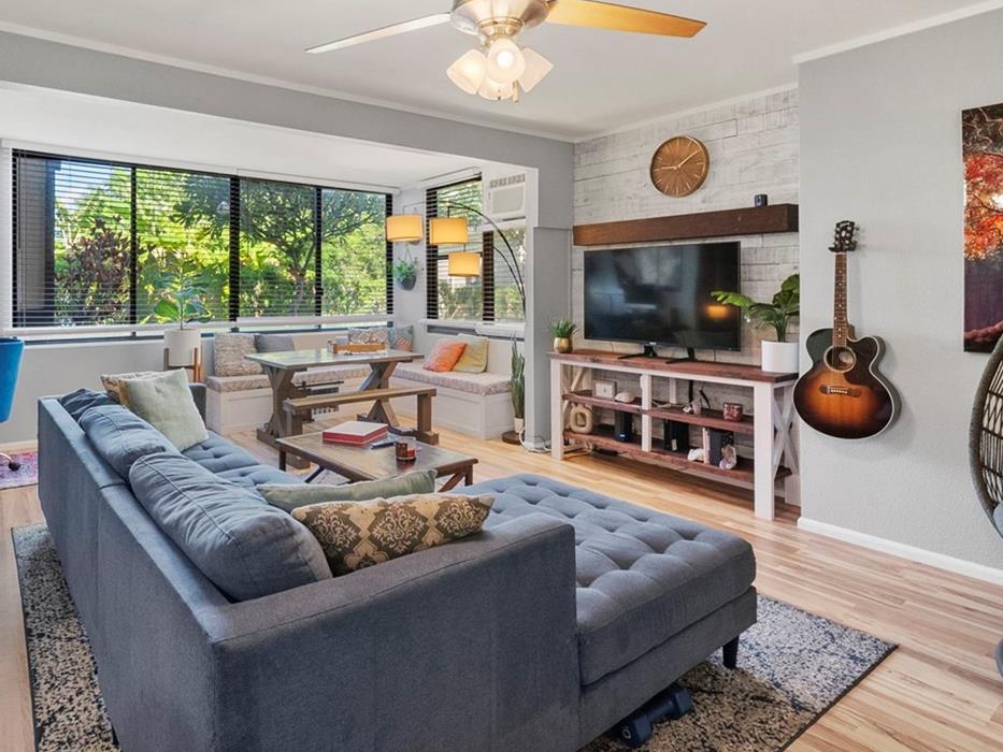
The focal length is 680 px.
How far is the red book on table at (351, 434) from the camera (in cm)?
370.1
